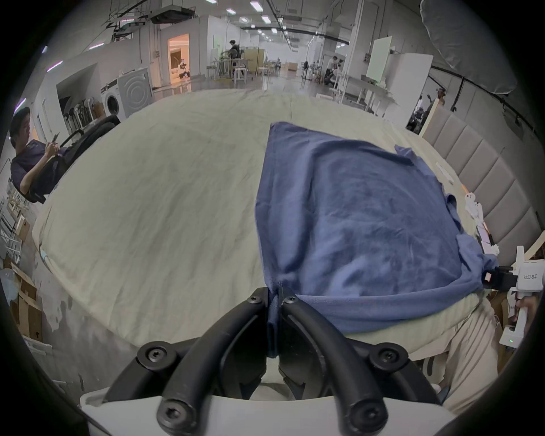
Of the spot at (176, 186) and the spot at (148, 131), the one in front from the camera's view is the spot at (176, 186).
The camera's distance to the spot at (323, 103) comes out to 27 in.
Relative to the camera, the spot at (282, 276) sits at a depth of 6 in.
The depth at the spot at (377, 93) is 86 in.
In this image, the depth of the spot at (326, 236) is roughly 8 in.
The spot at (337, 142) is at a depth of 14 in.
